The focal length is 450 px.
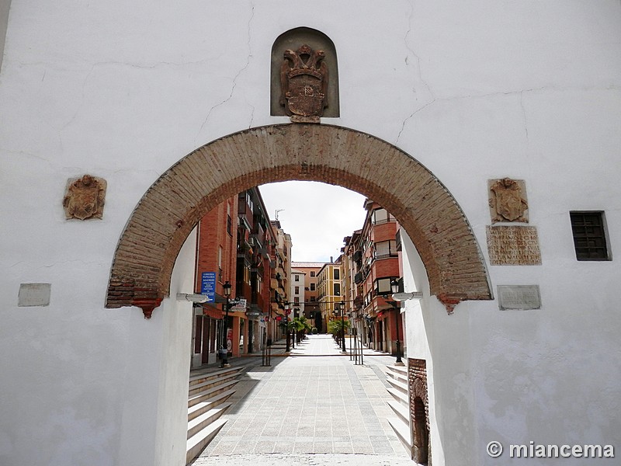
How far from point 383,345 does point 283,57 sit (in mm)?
23599

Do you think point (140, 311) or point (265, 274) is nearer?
point (140, 311)

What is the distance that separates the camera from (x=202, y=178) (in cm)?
438

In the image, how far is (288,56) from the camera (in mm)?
4676

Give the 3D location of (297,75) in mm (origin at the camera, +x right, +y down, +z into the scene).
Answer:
(-131, -1603, 4617)

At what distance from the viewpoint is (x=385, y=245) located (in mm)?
23672

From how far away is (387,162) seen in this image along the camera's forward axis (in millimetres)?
4434

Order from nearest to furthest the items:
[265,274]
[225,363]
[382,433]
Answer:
[382,433], [225,363], [265,274]

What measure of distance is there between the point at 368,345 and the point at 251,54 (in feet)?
100

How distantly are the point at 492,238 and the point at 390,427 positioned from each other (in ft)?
14.3

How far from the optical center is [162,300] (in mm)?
4273

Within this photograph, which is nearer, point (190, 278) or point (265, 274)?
point (190, 278)

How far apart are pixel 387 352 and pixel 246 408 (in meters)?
17.0

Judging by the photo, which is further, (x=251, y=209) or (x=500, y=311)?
(x=251, y=209)

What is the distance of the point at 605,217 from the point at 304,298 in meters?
75.1

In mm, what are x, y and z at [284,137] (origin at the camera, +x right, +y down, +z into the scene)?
(-259, -947, 4508)

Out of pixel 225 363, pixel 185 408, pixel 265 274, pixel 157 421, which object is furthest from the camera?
pixel 265 274

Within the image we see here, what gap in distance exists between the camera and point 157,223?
4.23m

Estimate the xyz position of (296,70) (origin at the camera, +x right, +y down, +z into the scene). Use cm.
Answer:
(-14, -165, 461)

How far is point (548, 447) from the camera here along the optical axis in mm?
3844

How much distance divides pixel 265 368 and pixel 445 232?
13.3 meters

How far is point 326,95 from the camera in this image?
4.65 metres

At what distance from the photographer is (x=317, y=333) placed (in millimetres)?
73438
